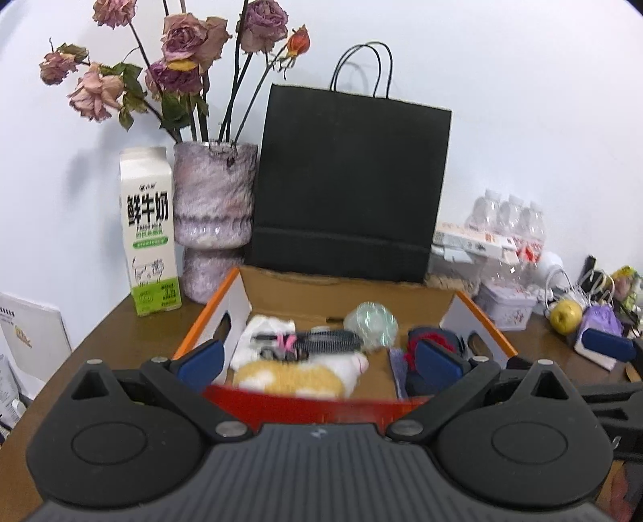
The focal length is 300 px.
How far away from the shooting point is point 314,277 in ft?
1.356

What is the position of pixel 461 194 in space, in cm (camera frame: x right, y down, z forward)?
(26.5, -13.6, 50.4)

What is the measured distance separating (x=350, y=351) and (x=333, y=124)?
28.0cm

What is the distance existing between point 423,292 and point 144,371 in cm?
39.3

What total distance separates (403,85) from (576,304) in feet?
1.695

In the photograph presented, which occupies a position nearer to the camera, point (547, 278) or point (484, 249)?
point (484, 249)

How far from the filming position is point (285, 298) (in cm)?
41.8

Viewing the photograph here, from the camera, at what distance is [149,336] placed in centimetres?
33.7

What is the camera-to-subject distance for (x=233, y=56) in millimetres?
401

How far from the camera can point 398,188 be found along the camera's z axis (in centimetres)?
38.3

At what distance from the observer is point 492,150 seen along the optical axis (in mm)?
471

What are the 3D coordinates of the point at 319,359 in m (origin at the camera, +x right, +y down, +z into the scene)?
(0.000, 0.085, 0.269)

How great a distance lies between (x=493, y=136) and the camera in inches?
18.14

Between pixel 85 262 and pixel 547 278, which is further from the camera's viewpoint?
pixel 85 262

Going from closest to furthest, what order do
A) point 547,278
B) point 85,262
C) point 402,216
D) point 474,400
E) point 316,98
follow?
1. point 474,400
2. point 316,98
3. point 402,216
4. point 547,278
5. point 85,262

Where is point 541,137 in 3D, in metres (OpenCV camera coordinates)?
(0.461, -0.272, 0.454)

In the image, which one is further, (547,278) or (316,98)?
(547,278)

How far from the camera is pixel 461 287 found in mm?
447

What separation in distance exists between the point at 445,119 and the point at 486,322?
270 mm

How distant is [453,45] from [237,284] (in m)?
0.557

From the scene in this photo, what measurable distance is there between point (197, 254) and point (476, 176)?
19.80 inches

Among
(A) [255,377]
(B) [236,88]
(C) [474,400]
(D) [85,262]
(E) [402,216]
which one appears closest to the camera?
(C) [474,400]

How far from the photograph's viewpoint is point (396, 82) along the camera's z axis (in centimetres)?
43.0
